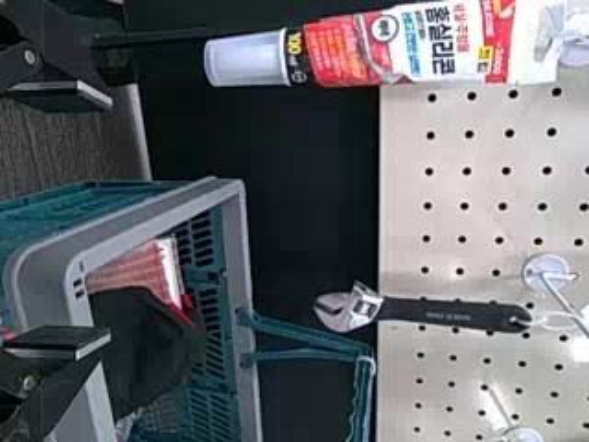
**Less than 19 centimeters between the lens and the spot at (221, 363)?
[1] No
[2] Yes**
1

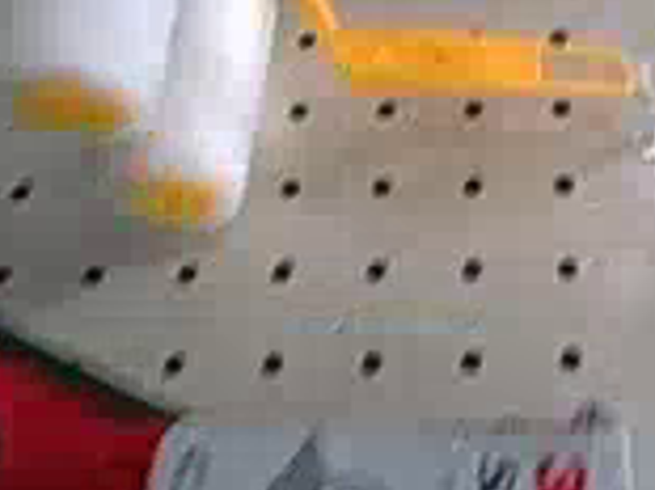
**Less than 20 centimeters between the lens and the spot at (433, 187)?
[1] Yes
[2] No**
2

